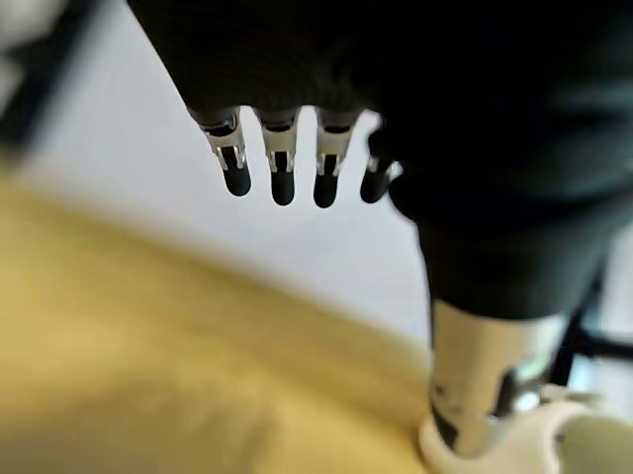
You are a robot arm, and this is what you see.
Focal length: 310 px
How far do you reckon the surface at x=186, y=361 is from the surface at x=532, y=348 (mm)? 133 mm
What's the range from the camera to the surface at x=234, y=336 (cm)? 15.9 cm
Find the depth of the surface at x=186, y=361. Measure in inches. 5.5 in
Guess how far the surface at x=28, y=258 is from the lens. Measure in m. 0.142 m
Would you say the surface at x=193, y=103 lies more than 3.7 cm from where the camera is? yes
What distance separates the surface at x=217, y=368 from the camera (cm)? 14.3 cm
